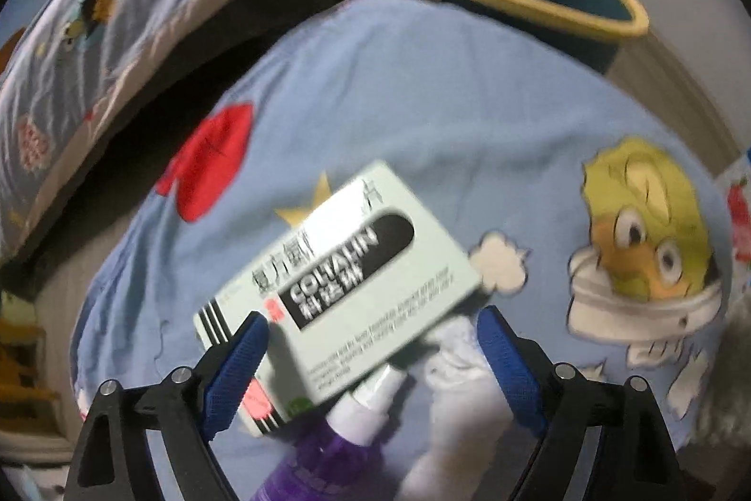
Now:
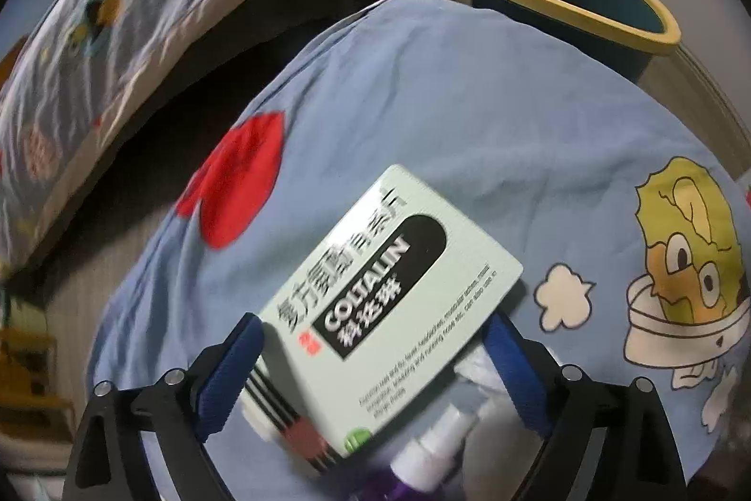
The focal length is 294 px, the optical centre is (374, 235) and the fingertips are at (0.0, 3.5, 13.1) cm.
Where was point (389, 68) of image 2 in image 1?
[348, 62]
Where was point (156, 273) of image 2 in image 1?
[137, 245]
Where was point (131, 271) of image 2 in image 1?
[116, 248]
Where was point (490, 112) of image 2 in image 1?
[435, 97]
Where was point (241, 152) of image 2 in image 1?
[213, 137]
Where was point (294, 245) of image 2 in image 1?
[253, 216]
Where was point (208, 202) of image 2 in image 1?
[184, 181]
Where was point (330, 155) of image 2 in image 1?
[290, 138]
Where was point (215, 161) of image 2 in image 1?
[191, 146]
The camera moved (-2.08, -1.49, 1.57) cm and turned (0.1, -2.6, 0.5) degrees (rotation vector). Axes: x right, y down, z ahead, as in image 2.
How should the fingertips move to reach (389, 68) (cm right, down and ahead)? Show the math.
Match in image 1: (348, 62)
Lens distortion: too large to triangulate
Estimated depth: about 16.5 cm
Right of the camera: about 1.0 cm
Down from the camera: about -10.6 cm
Offset = (right, down, depth) - fingertips = (1.0, -10.6, 16.5) - (0.0, 3.5, 13.1) = (1.0, -14.1, 3.4) cm
If I closed now, would that point be between the fingertips? no
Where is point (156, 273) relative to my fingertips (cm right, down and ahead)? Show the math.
Match in image 1: (137, 245)
Lens distortion: too large to triangulate
Estimated depth: about 14.4 cm
Right of the camera: about -13.6 cm
Down from the camera: about 2.4 cm
Offset = (right, down, depth) - fingertips = (-13.6, 2.4, 14.4) - (0.0, 3.5, 13.1) = (-13.6, -1.1, 1.3) cm
If I closed now, would that point be between the fingertips? no
